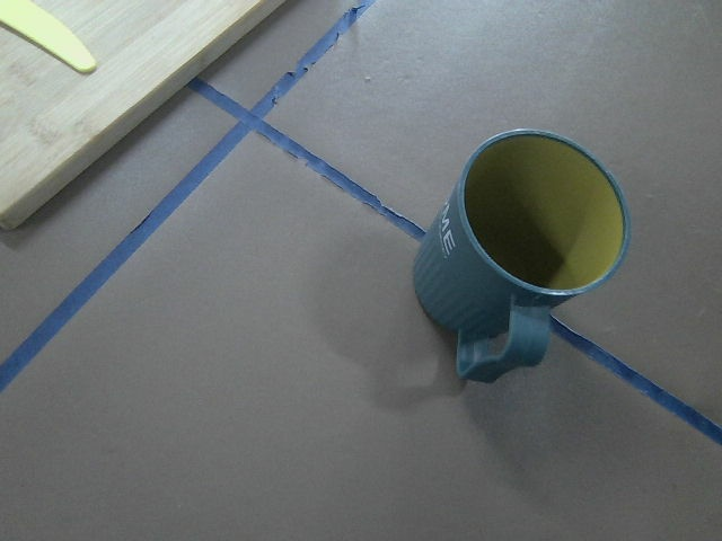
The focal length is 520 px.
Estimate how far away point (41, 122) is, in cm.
29.9
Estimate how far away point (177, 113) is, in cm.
33.4
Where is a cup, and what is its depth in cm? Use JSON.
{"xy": [530, 231], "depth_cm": 31.2}
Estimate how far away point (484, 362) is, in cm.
25.1
